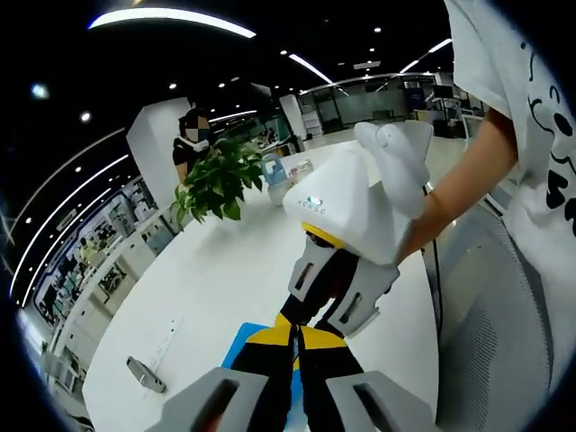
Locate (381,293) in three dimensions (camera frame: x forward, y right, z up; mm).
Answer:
(118, 58, -43)

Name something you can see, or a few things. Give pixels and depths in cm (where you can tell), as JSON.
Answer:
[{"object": "dark ceiling", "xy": [270, 35]}, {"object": "leafy plant", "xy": [216, 179], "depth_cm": 53.9}]

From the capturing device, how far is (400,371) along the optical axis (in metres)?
0.185

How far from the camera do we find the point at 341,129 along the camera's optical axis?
5.448m

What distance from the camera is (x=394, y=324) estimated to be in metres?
0.250

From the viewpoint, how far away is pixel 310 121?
5562mm

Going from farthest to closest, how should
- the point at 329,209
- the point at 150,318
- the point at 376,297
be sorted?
1. the point at 150,318
2. the point at 376,297
3. the point at 329,209

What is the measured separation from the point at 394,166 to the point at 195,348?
0.471m

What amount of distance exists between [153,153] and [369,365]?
3.177 meters

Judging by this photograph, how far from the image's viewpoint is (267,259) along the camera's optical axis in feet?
1.654

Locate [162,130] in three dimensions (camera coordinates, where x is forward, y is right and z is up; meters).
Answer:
(1.942, -1.981, 1.497)

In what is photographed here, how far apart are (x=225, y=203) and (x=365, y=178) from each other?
59.1 centimetres

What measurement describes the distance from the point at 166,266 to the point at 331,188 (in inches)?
34.25

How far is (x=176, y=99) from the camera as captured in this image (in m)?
2.090

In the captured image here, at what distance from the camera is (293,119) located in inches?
217.06

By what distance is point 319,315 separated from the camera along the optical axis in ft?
1.046

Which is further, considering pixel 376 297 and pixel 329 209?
pixel 376 297

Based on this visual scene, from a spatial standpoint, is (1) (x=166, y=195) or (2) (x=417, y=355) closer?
(2) (x=417, y=355)
